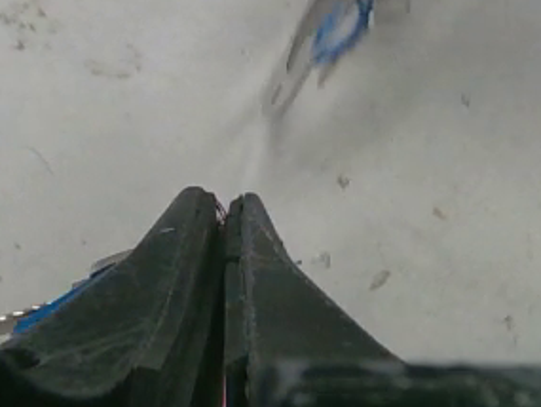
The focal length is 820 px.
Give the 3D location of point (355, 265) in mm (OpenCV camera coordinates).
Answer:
(34, 24, 337)

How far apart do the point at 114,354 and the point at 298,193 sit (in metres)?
0.271

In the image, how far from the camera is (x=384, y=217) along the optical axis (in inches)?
13.73

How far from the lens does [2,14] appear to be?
1.179 feet

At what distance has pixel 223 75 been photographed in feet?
1.200

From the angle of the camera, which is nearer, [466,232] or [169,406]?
[169,406]

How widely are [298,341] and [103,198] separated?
25.7 centimetres

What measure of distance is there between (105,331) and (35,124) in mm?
271

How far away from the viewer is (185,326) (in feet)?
0.309

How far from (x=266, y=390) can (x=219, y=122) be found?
324 millimetres

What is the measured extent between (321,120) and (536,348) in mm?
128

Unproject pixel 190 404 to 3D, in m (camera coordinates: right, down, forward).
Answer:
(-0.004, 0.010, 0.042)

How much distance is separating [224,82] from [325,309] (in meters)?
0.281

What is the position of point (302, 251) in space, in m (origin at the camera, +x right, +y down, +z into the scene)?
(0.013, 0.019, 0.336)

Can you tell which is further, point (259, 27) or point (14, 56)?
point (259, 27)

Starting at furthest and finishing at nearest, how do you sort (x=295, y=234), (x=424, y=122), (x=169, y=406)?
(x=424, y=122) > (x=295, y=234) > (x=169, y=406)

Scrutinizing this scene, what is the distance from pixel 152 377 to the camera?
2.86 inches

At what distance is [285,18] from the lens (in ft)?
1.265

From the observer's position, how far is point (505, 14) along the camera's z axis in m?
0.412

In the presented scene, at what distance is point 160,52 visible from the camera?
0.365 metres

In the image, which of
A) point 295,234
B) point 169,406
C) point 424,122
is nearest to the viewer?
point 169,406

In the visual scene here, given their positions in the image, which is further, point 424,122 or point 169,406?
point 424,122

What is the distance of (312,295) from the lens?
0.098 m
